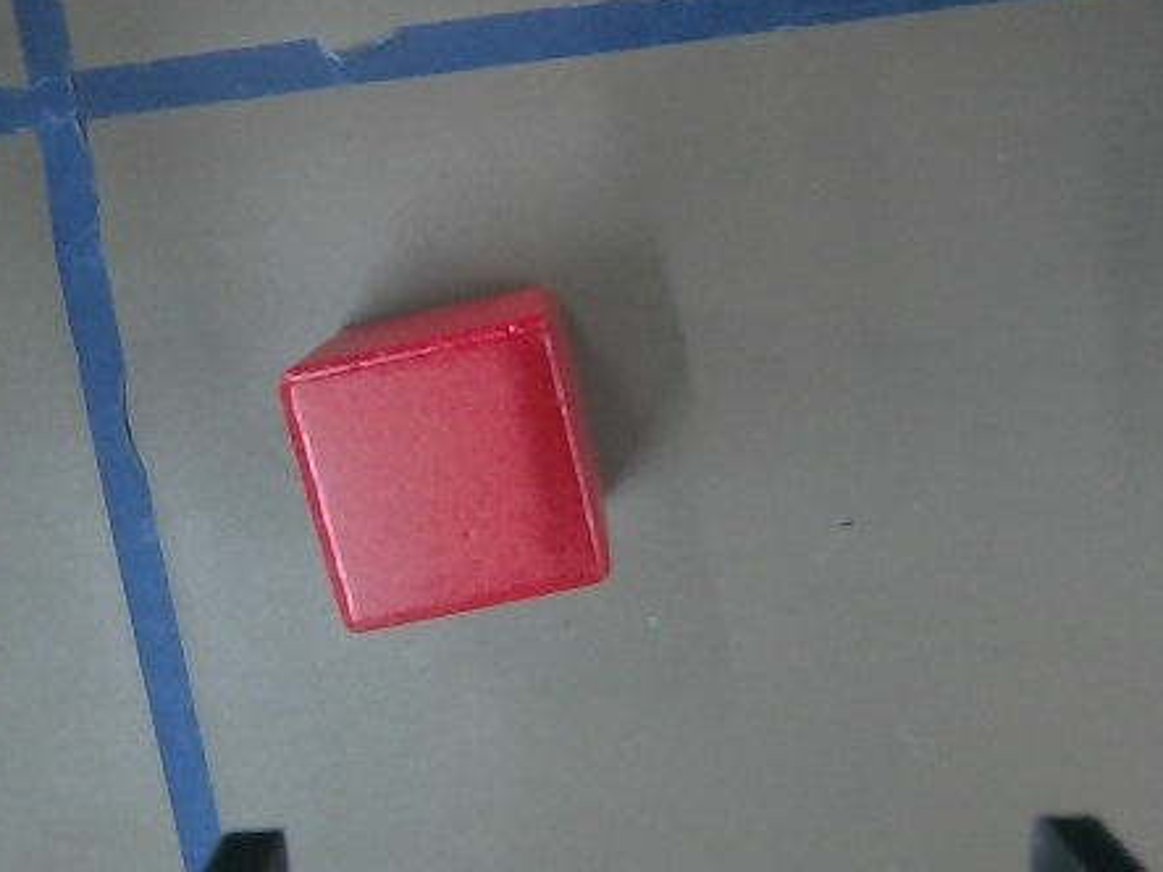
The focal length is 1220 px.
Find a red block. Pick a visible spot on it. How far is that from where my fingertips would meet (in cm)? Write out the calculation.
Where the fingertips would meet: at (651, 849), depth ≈ 16.0 cm
Red block: at (450, 458), depth ≈ 20.7 cm
Ahead = object depth - fingertip depth = 20.7 - 16.0 = 4.7 cm
Right of the fingertips ≈ -3.1 cm
Down from the fingertips ≈ -4.9 cm
Total distance = √(ahead² + right² + down²) = √(4.7² + (-3.1)² + (-4.9)²) = 7.5 cm
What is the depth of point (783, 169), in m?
0.25
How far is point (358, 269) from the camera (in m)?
0.25
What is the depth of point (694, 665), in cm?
27.0
